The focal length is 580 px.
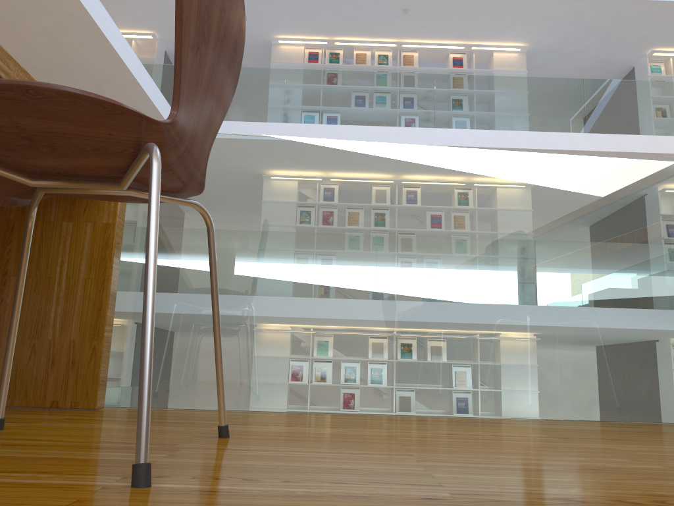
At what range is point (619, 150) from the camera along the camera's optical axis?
6.84m

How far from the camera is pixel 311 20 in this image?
7889 millimetres

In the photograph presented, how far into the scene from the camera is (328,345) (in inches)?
61.8

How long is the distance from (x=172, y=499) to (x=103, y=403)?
1043mm

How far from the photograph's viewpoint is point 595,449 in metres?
0.94

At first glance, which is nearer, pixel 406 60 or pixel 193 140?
pixel 193 140

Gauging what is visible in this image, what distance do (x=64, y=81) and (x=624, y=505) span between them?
6.32m

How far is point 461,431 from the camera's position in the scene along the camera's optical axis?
1.16 metres

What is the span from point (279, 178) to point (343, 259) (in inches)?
11.5

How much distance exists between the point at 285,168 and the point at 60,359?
761 mm

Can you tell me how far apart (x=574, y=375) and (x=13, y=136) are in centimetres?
147

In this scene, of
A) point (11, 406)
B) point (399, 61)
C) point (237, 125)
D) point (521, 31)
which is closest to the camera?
point (11, 406)

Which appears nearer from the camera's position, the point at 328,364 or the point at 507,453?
the point at 507,453

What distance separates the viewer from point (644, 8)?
7419mm

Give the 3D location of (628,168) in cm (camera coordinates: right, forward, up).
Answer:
(87, 175, 25)

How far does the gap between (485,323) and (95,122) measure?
1.23m

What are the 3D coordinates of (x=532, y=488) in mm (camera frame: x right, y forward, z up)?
(195, 582, -235)

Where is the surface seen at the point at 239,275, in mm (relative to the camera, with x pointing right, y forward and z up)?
(-266, 1586, -62)

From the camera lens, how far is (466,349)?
1601 millimetres

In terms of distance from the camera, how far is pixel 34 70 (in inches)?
221

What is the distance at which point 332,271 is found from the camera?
1611 millimetres

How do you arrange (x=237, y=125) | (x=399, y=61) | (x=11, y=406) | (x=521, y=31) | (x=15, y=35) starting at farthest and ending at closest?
(x=399, y=61)
(x=521, y=31)
(x=237, y=125)
(x=15, y=35)
(x=11, y=406)
